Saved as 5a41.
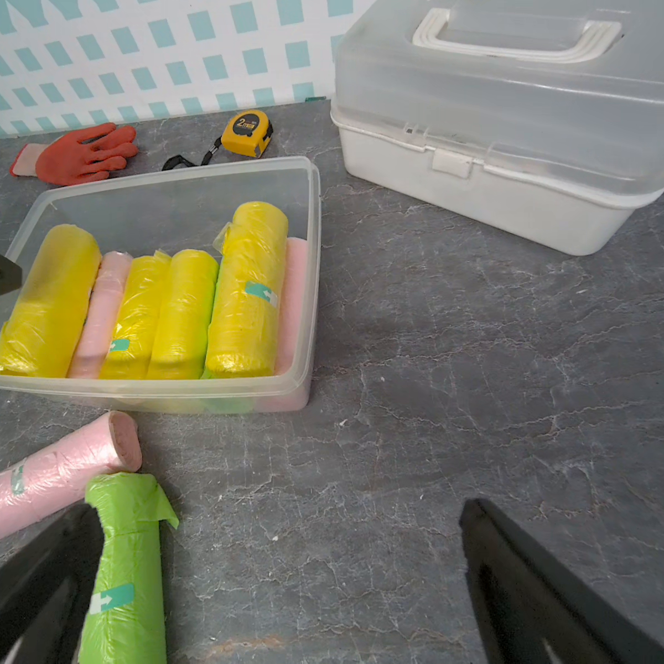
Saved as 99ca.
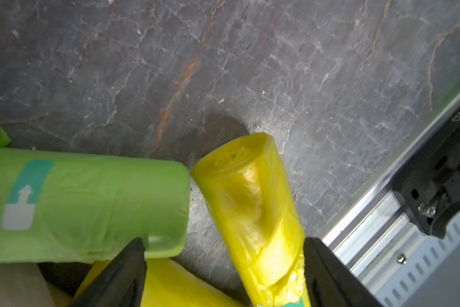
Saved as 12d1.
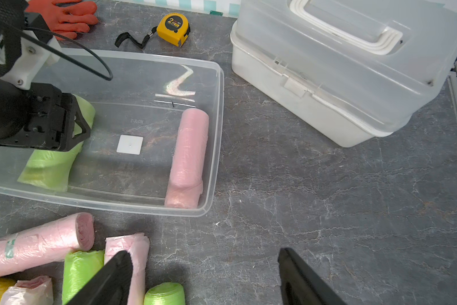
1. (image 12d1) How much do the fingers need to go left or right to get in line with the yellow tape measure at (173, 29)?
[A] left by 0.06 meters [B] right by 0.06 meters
A
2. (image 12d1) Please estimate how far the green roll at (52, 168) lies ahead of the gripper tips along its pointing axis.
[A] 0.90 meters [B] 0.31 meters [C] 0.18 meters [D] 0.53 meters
C
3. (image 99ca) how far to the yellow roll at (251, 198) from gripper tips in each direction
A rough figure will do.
Right by 0.01 meters, up by 0.01 meters, forward by 0.02 meters.
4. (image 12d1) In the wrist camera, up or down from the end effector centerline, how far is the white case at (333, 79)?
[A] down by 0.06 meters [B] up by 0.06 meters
B
